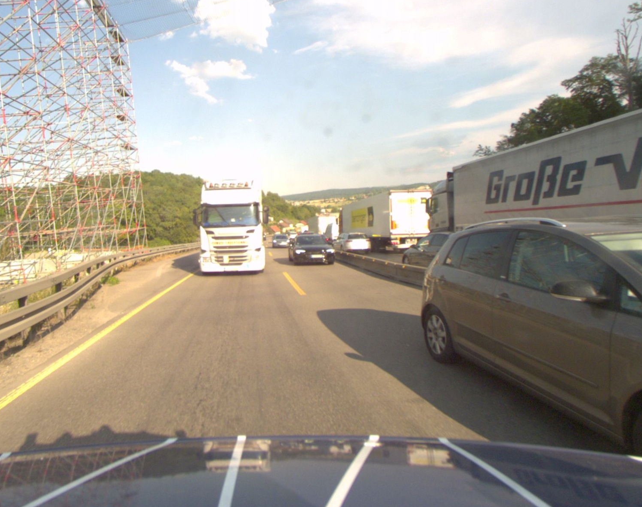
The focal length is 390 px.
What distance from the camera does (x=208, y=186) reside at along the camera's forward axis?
1397 cm

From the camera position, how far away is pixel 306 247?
1964 centimetres

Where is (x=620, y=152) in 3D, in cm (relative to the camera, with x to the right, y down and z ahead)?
(666, -236, 1054)

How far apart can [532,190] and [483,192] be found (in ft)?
8.37

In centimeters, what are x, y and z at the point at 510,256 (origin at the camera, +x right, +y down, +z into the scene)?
(178, 2, 430)

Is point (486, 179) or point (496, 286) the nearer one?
point (496, 286)

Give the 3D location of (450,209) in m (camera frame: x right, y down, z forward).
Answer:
(5.29, -1.91, 18.29)

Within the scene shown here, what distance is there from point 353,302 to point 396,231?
1643 cm

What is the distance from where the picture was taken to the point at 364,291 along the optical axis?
11.2 meters

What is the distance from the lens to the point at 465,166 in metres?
16.7

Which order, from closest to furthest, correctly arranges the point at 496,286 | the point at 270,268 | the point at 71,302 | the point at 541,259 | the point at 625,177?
1. the point at 496,286
2. the point at 541,259
3. the point at 71,302
4. the point at 625,177
5. the point at 270,268

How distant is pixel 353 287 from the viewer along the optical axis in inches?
467

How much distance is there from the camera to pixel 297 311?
27.6 ft

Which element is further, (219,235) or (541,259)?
(219,235)

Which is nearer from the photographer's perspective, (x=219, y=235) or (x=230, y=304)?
(x=230, y=304)

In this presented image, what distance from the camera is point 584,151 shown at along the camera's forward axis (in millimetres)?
11454

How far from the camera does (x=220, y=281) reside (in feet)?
44.7

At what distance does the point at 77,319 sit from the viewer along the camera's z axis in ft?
24.0

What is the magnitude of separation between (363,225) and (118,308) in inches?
957

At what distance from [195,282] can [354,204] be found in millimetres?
22389

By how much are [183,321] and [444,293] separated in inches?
195

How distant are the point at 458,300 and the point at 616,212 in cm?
847

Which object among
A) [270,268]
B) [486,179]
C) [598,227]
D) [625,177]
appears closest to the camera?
[625,177]
